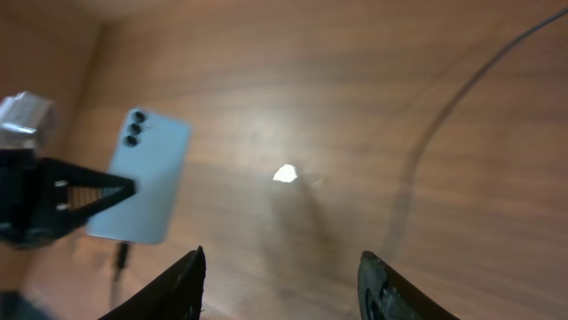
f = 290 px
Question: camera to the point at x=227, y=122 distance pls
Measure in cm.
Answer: 53.0 centimeters

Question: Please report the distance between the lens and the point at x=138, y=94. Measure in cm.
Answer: 69.7 centimeters

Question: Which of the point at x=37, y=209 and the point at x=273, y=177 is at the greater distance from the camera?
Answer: The point at x=273, y=177

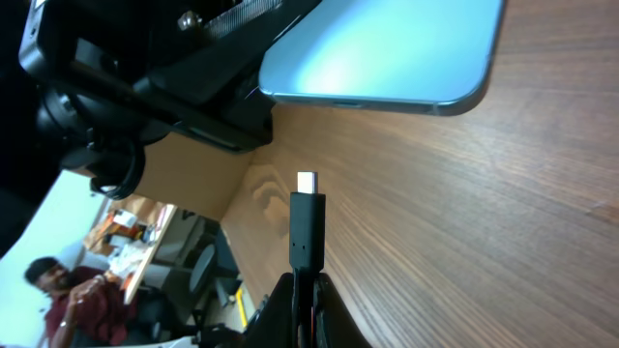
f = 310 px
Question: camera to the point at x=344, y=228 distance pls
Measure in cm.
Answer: 49.7 centimeters

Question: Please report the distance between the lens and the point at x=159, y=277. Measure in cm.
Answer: 271.5 centimeters

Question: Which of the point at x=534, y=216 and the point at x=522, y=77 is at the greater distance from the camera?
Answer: The point at x=522, y=77

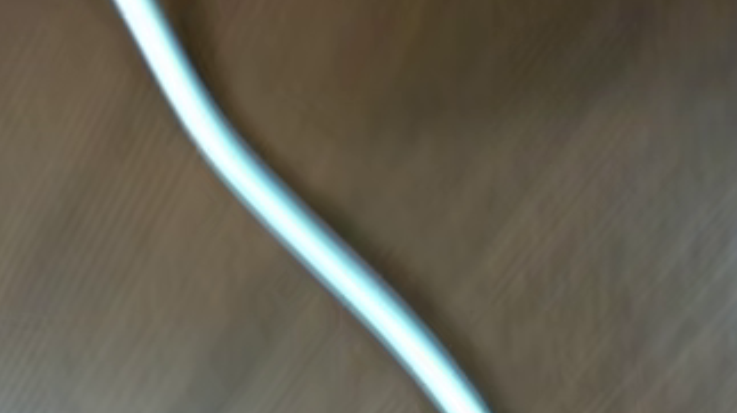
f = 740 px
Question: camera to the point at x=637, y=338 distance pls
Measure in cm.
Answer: 18.3 centimeters

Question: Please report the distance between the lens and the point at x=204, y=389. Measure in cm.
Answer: 18.6 centimeters

